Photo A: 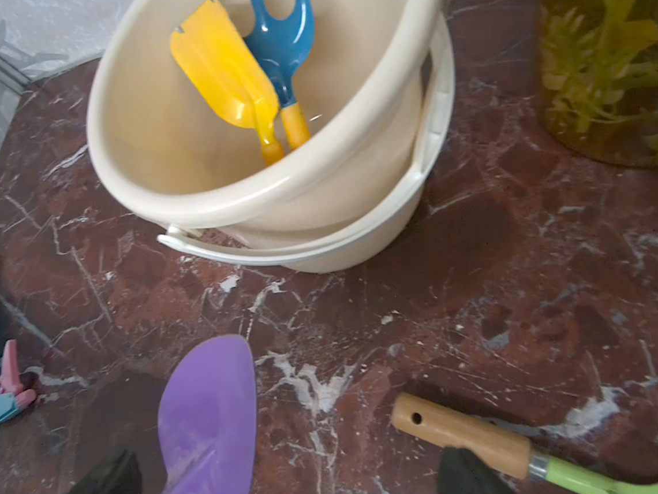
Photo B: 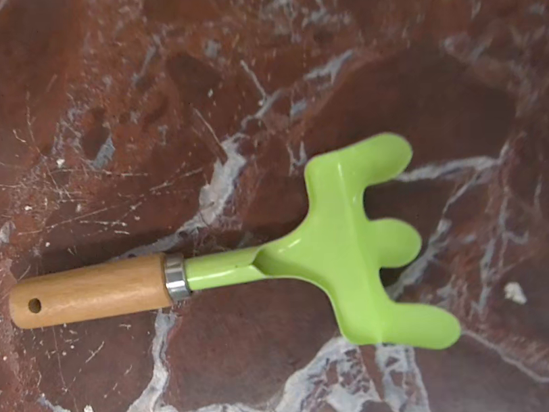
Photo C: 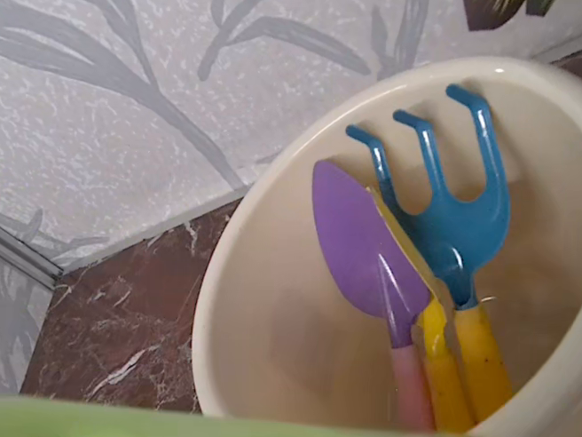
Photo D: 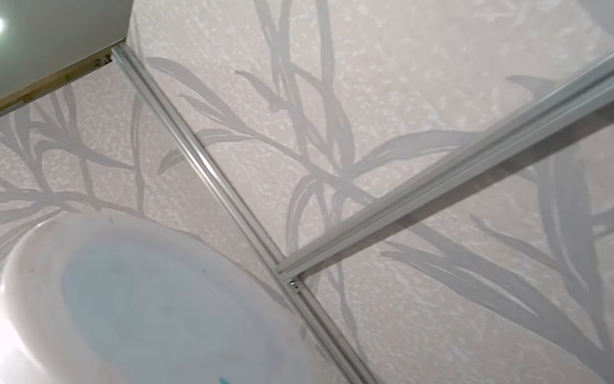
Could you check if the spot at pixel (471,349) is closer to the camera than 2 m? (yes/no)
Yes.
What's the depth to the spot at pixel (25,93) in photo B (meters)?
0.221
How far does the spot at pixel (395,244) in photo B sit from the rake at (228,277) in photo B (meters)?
0.064
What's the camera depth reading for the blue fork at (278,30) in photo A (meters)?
0.277
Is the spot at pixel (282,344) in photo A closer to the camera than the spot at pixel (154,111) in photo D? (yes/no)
Yes.
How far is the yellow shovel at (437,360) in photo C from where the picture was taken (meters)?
0.352
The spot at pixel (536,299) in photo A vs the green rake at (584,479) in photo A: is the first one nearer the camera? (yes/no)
No.
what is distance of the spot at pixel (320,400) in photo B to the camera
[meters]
0.210
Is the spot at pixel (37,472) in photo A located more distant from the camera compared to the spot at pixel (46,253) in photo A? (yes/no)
No.
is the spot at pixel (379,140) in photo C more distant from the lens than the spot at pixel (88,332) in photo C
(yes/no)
No.
